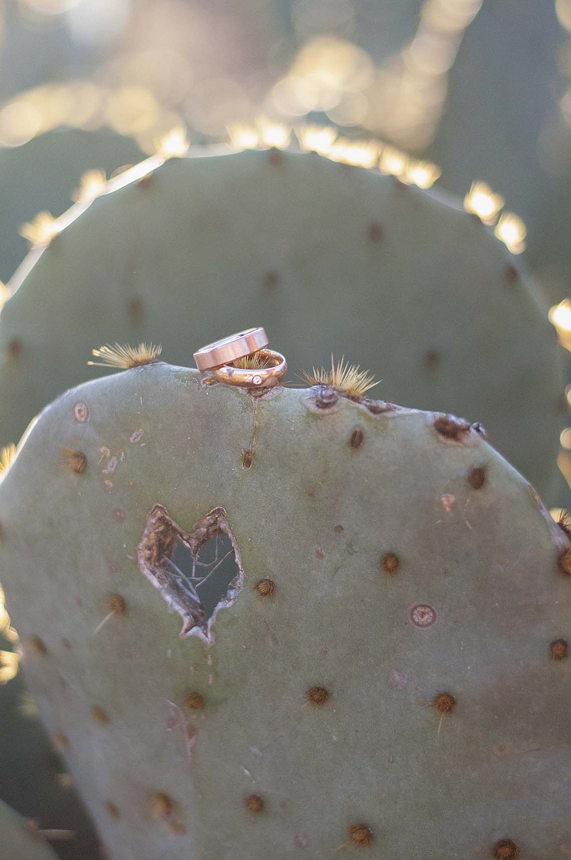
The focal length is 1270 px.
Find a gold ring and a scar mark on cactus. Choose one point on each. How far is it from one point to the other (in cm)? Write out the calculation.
Gold ring: at (254, 372), depth ≈ 33.0 cm
Scar mark on cactus: at (175, 578), depth ≈ 36.2 cm
Offset in the image plane ≈ 6.2 cm
Depth offset = 36.2 - 33.0 = 3.2 cm
Total distance = sqrt(offset in the image plane^2 + depth offset^2) = sqrt(6.2^2 + 3.2^2) = 7.0 cm
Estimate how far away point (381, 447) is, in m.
0.325
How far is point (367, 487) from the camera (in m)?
0.328
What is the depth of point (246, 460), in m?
0.333
